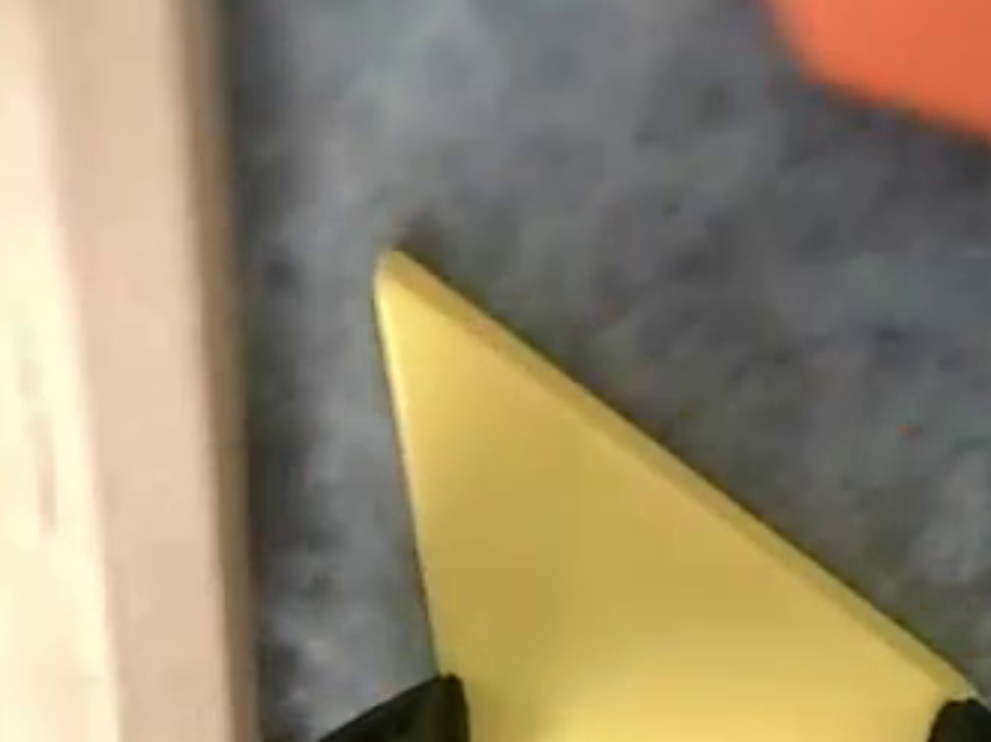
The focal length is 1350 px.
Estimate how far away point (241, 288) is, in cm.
10.9
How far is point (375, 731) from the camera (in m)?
0.114
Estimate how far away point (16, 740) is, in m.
0.129
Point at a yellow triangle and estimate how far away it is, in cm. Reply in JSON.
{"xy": [699, 722], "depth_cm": 11.8}
